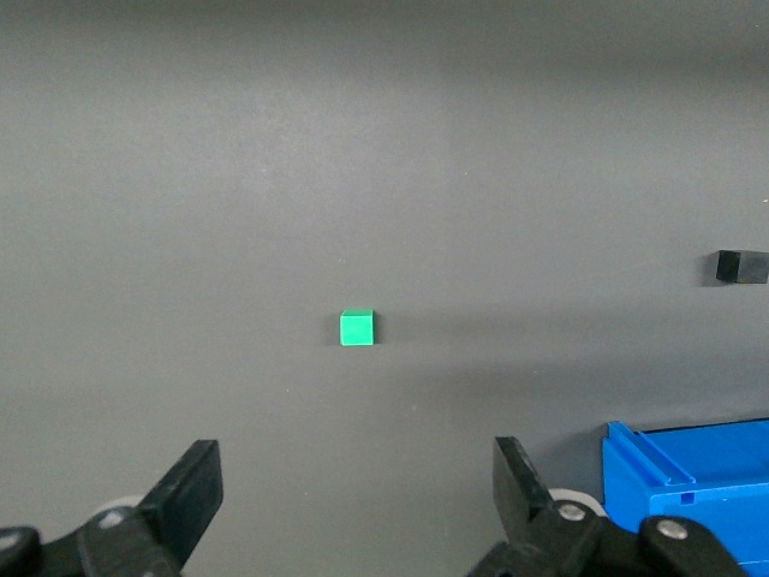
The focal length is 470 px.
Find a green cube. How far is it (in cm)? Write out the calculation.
Pixel: (356, 321)
Opposite edges: (357, 309), (357, 345)
Size in the image = 345 - 309 = 36 px
Actual size: about 4.2 cm
Distance = focal length * actual size / size in the image = 470 * 4.2 / 36 = 54.8 cm
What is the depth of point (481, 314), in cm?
56.4
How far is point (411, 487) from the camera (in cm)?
60.7
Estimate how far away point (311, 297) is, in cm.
56.3
